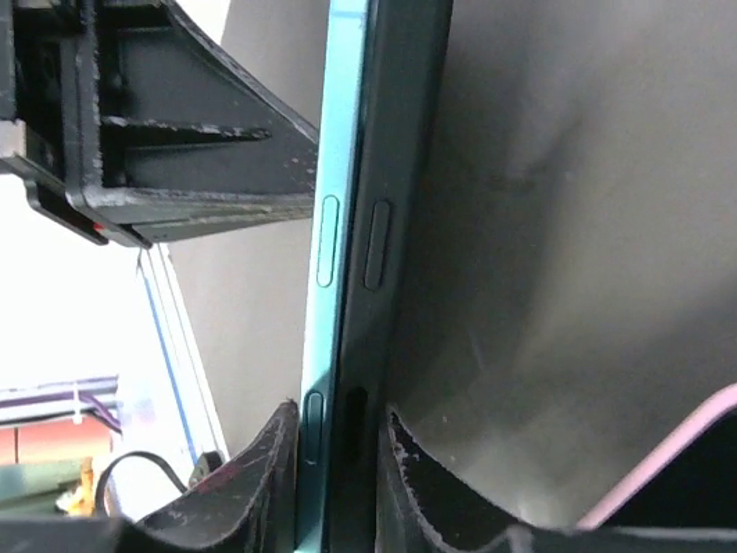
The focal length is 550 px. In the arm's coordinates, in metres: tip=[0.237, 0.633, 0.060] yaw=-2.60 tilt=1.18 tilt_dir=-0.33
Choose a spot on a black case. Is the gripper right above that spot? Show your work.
Black case: pixel (411, 28)
Spot straight below the gripper: (434, 399)
Gap right in the image ≈ 0.045 m (as if seen from straight overhead; perspective puts the point's pixel left of the landing spot)
Gap up in the image ≈ 0.079 m
Image right, in the arm's axes = (cos(yaw), sin(yaw)) = (cos(-2.60), sin(-2.60)) = (-0.857, -0.516)
Image up, in the arm's axes = (-sin(yaw), cos(yaw)) = (0.516, -0.857)
Move = gap right × image right + gap up × image up = 0.045 × (-0.857, -0.516) + 0.079 × (0.516, -0.857) = (0.002, -0.091) m
Goal = tip + move = (0.237, 0.633) + (0.002, -0.091) = (0.239, 0.542) m
Distance to move = √(0.002² + (-0.091)²) = 0.091 m
Lined up (within 0.02 m)? 0.091 ≥ 0.02, so no
